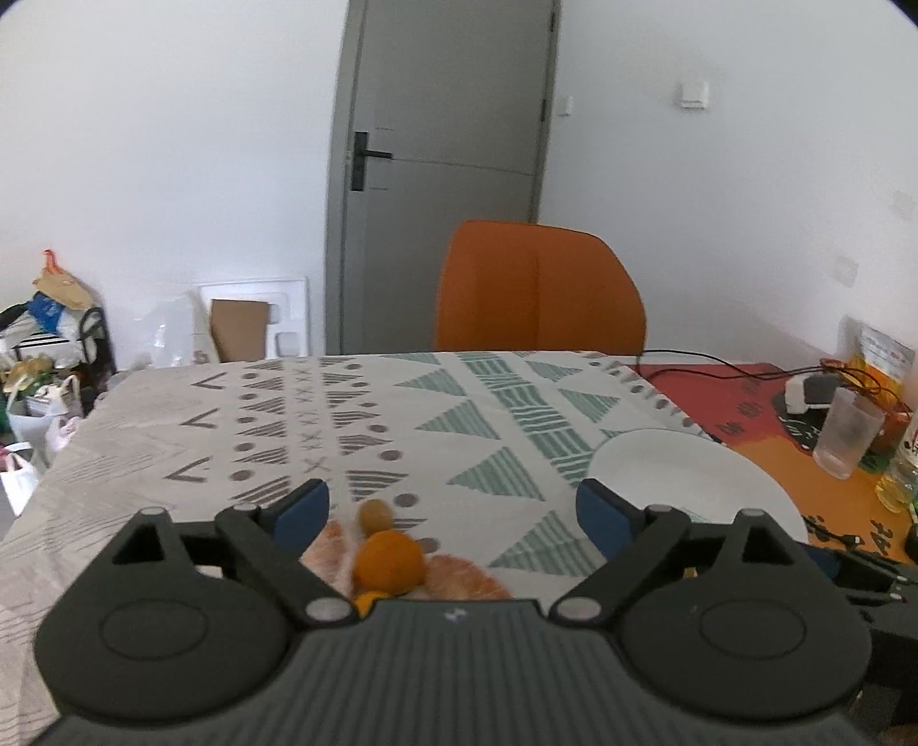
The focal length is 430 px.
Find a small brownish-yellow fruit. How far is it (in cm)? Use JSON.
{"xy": [374, 516], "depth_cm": 28.0}
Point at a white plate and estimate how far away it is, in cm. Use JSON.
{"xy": [696, 475], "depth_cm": 35.1}
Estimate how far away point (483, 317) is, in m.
0.790
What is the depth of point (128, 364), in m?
1.474
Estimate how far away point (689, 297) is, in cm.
102.7
